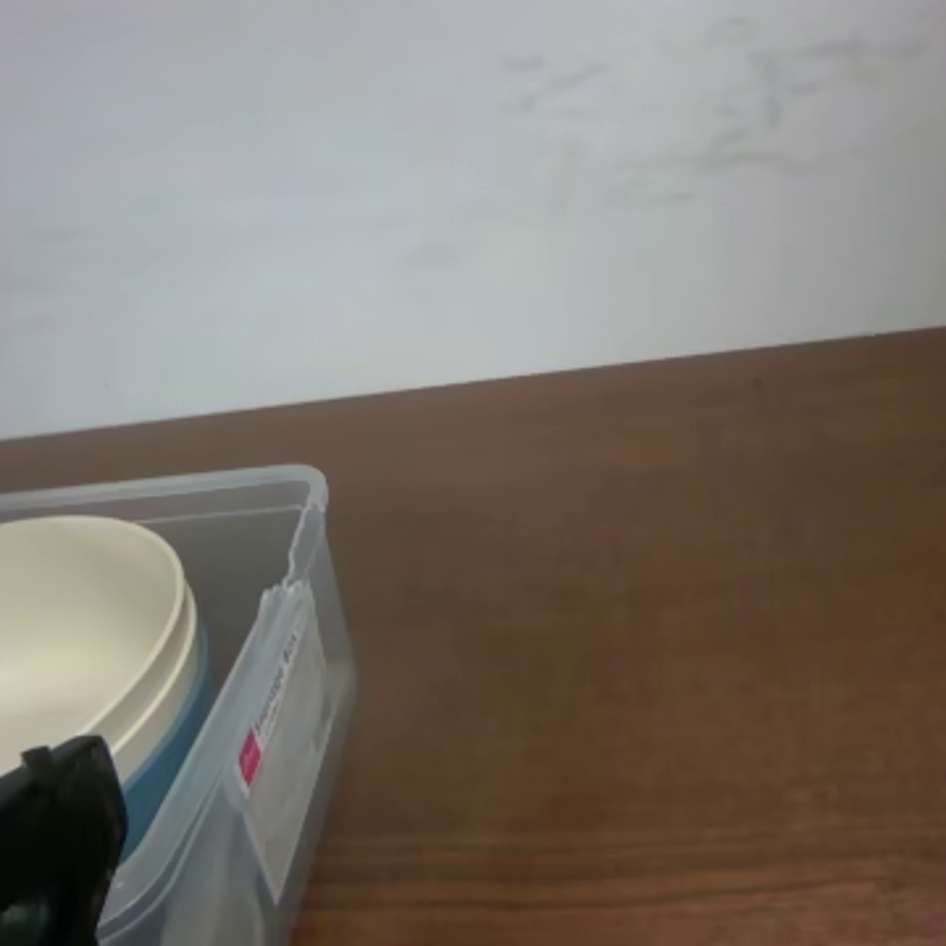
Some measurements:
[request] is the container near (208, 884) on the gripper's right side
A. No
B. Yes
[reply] A
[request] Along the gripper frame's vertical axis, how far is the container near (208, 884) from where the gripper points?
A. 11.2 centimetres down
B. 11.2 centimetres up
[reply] A
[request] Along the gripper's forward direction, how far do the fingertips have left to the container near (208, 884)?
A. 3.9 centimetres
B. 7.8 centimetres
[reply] B
